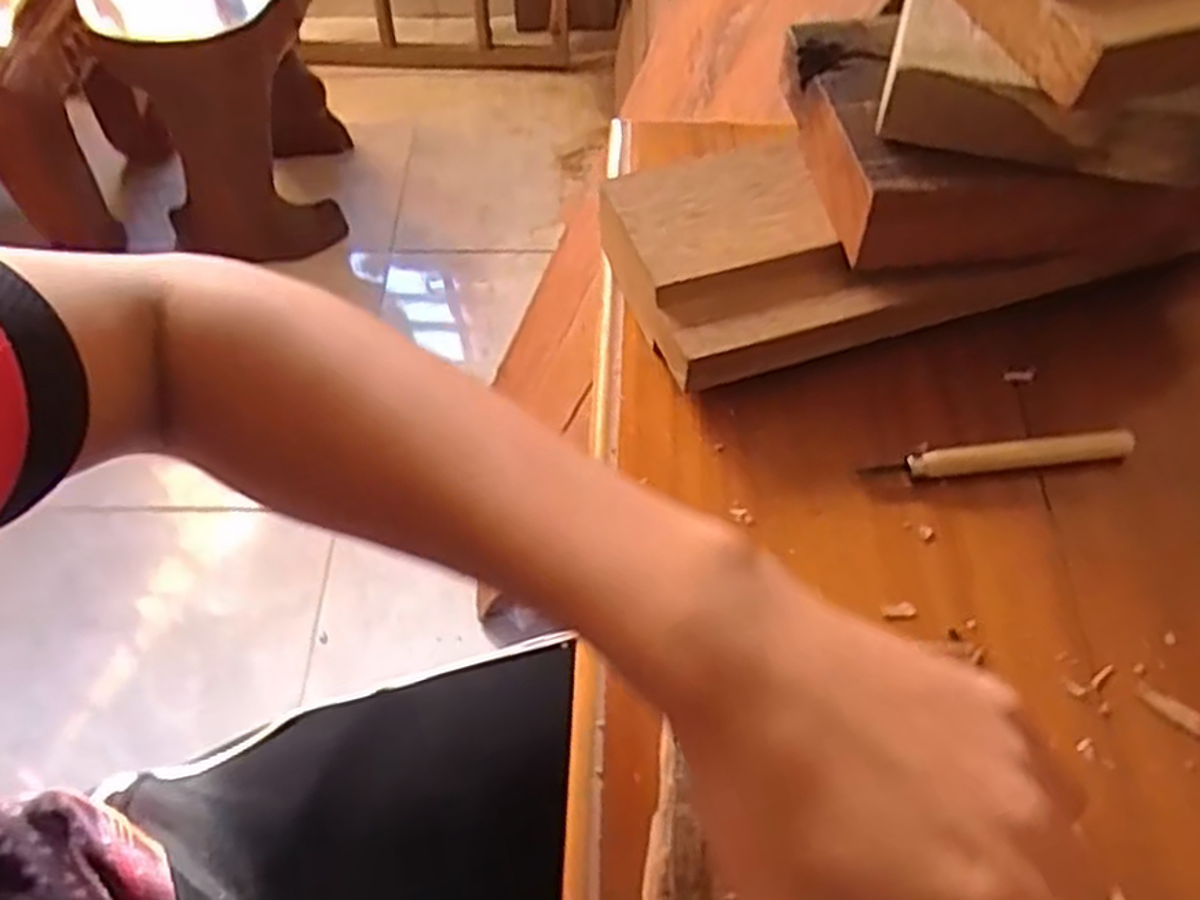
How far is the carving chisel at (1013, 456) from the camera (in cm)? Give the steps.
Edges: (856, 472), (1135, 442)
True size ≈ 13.0 cm
Apparent size = sqrt((1135 - 856)^2 + (472 - 442)^2) = 281 px
Focal length ≈ 940 px
Depth = focal length * true size / apparent size = 940 * 13.0 / 281 = 43.5 cm
